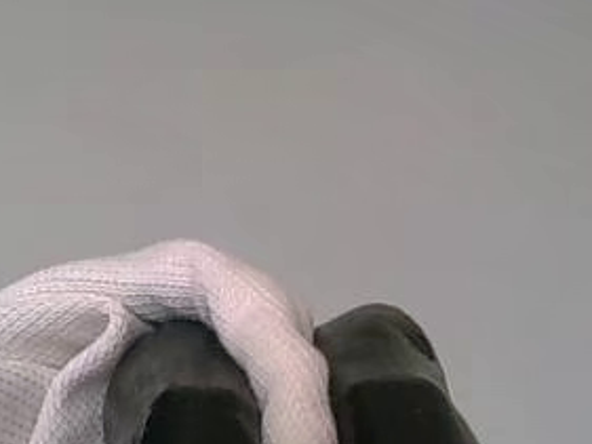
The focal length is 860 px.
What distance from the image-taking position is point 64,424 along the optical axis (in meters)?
0.08

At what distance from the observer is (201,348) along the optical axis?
80mm

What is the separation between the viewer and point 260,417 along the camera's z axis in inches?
2.81

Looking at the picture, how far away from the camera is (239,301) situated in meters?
0.08

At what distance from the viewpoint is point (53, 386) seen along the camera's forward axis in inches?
3.27

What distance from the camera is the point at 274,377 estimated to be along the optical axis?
74 millimetres

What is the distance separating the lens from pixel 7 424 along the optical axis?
0.279 feet

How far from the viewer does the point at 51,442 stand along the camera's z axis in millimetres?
80
